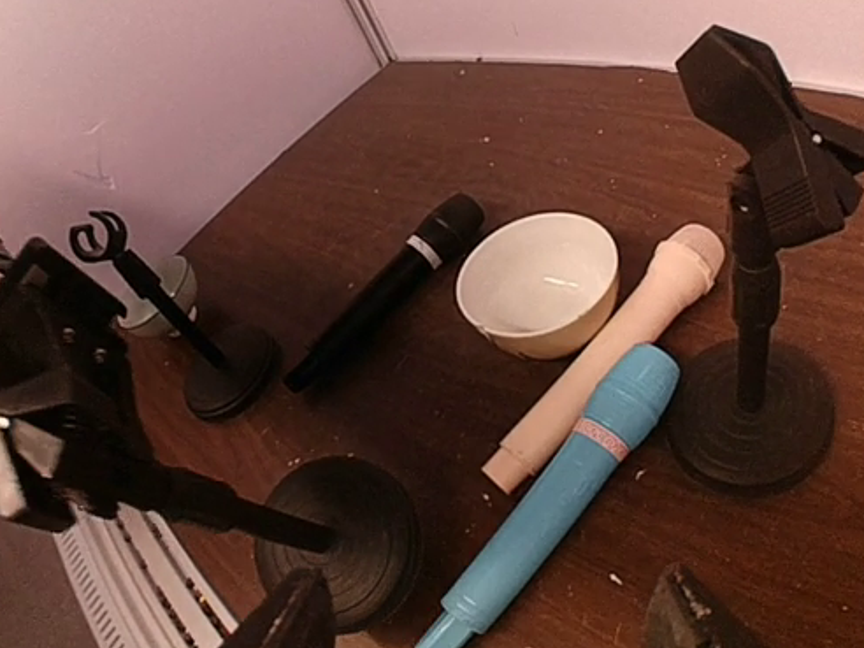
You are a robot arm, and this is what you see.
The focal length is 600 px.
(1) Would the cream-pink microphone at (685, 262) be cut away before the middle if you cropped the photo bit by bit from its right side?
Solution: yes
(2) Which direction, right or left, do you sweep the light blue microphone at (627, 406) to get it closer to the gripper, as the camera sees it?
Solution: left
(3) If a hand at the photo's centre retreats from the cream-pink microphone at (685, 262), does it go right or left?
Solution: left
